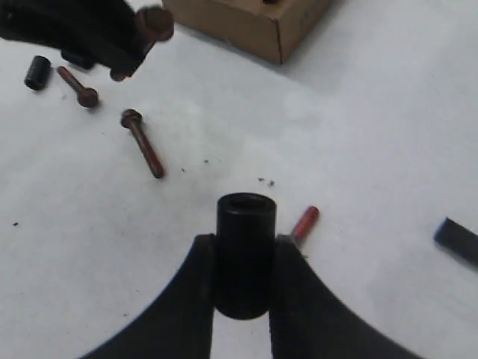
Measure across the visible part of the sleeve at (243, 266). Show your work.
Physical size ≈ 3.8 cm
Endpoints: (241, 319), (247, 193)
Size in pixels = √((247 − 241)² + (319 − 193)²) = 126 px
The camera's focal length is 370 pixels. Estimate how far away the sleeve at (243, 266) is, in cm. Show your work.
Depth = focal length × physical size / size in pixels = 370 × 3.8 / 126 = 11.2 cm
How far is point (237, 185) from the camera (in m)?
0.300
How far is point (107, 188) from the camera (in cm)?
31.6
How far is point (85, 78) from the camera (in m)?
0.382
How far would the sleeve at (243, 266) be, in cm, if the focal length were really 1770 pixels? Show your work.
Depth = focal length × physical size / size in pixels = 1770 × 3.8 / 126 = 53.4 cm
